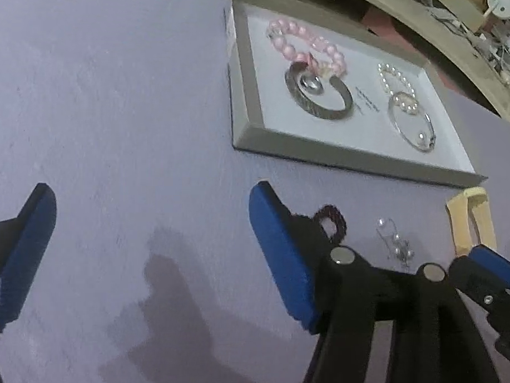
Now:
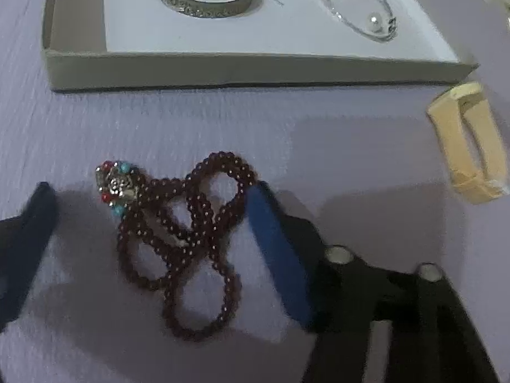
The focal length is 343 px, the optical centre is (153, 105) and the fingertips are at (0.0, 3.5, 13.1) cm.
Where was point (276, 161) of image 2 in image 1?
[355, 219]
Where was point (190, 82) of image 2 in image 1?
[315, 160]
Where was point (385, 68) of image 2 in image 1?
[425, 171]
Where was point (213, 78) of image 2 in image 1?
[325, 160]
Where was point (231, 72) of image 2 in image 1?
[335, 157]
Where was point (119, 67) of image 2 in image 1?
[283, 142]
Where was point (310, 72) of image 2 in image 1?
[381, 166]
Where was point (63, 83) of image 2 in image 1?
[244, 144]
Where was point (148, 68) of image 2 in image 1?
[299, 147]
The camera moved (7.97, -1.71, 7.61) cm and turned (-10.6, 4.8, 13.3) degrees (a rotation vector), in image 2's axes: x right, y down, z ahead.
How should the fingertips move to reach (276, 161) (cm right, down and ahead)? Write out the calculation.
Same point in image 1: (355, 219)
Lens distortion: too large to triangulate
Depth ≈ 14.3 cm
Right of the camera ≈ 5.4 cm
Down from the camera ≈ 2.5 cm
Offset = (right, down, depth) - fingertips = (5.4, 2.5, 14.3) - (0.0, 3.5, 13.1) = (5.4, -1.0, 1.2) cm
If I closed now, would that point be between the fingertips? no
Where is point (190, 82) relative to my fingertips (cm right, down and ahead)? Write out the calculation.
Same point in image 1: (315, 160)
Lens distortion: too large to triangulate
Depth ≈ 15.3 cm
Right of the camera = (x - centre x) · depth / focal length = (190 - 153) · 15.3 / 343 = 1.7 cm
Down from the camera = (y - centre y) · depth / focal length = (82 - 105) · 15.3 / 343 = -1.0 cm
Offset = (right, down, depth) - fingertips = (1.7, -1.0, 15.3) - (0.0, 3.5, 13.1) = (1.7, -4.5, 2.2) cm
If I closed now, would that point be between the fingertips? no
